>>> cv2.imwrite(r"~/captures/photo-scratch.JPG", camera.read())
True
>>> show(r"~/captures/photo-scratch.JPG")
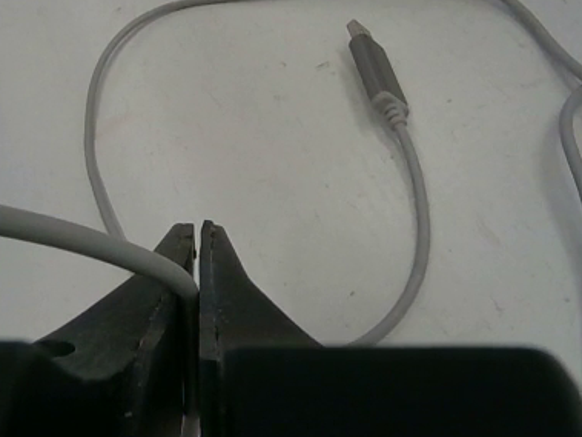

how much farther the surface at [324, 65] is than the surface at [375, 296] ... 5.4 cm.
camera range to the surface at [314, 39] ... 27.1 cm.
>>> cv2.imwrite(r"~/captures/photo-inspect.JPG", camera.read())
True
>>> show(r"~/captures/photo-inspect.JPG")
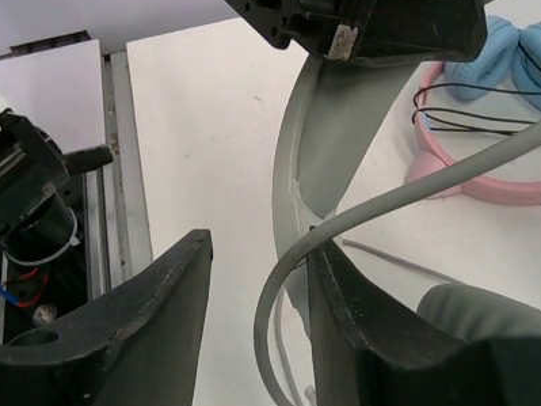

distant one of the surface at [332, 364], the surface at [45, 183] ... The surface at [45, 183].
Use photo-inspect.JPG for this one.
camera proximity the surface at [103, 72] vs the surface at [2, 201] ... The surface at [2, 201].
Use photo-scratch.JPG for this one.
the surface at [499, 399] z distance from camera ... 3.4 cm.
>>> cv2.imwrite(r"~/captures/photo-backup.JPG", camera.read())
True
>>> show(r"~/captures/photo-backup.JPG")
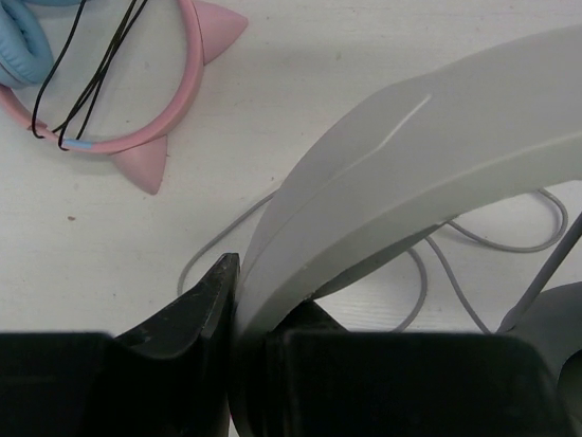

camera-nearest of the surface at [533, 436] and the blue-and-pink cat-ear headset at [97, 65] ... The surface at [533, 436].
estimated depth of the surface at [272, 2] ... 35.5 cm.
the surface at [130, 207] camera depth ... 36.5 cm.
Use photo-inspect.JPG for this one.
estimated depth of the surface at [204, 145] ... 54.6 cm.
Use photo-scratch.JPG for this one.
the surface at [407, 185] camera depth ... 22.3 cm.
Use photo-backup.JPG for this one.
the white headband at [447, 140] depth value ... 6.4 cm.
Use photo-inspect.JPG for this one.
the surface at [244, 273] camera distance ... 45.4 cm.
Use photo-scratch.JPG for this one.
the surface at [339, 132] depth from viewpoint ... 24.3 cm.
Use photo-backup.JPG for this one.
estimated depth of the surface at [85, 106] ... 35.8 cm.
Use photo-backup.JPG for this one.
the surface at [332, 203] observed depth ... 7.4 cm.
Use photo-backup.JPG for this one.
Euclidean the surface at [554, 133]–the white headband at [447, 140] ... 1.4 cm.
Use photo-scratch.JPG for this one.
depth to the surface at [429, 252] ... 20.9 cm.
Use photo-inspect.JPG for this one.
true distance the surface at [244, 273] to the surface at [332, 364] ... 37.0 cm.
